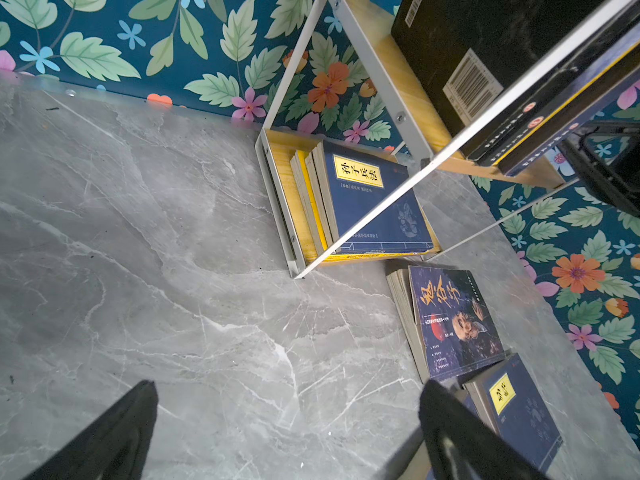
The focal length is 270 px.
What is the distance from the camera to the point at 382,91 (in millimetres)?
207

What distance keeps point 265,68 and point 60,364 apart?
1.319ft

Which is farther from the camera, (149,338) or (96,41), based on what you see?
(96,41)

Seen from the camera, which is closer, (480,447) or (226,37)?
(480,447)

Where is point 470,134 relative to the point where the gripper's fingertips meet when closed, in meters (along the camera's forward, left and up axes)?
(0.077, -0.098, 0.110)

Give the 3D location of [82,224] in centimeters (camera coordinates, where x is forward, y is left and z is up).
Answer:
(22.9, 22.4, 1.4)

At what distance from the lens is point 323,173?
0.327 m

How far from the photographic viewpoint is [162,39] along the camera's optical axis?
30.6 centimetres

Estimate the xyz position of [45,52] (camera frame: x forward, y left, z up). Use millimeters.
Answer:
(266, 305, 196)

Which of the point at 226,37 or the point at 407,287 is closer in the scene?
the point at 226,37

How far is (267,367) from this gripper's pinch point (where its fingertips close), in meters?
0.194

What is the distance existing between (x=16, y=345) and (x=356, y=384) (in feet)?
1.027

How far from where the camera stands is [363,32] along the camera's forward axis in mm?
223

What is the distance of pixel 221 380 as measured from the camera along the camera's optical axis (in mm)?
238

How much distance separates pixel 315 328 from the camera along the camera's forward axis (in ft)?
1.049

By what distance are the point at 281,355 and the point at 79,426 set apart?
170mm

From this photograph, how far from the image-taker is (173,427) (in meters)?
0.204

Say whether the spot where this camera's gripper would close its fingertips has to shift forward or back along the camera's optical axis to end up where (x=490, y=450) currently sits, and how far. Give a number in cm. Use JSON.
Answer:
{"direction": "back", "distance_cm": 2.6}

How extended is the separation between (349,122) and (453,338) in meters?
0.406

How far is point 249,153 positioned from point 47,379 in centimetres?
32.0

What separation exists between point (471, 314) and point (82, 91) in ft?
2.108

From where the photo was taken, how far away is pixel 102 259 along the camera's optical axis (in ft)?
0.739

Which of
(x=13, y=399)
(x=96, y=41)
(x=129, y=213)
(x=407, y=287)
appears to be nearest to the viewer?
(x=13, y=399)

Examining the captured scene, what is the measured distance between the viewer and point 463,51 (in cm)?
20.1

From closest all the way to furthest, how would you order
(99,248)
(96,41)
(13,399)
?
(13,399), (99,248), (96,41)

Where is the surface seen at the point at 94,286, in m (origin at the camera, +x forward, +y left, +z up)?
(0.213, 0.198, -0.038)

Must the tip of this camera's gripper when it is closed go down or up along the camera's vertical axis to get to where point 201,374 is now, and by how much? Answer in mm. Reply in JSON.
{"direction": "down", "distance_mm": 62}
